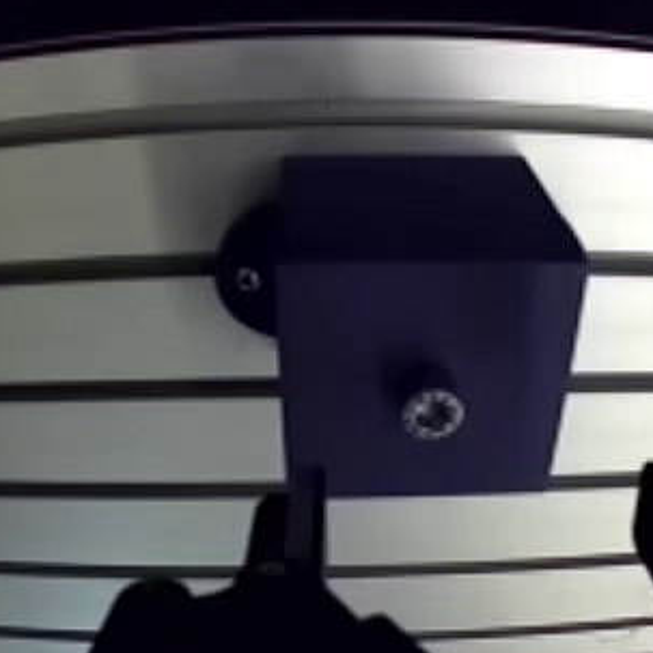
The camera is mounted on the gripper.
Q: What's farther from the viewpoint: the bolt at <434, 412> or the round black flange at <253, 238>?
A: The round black flange is further.
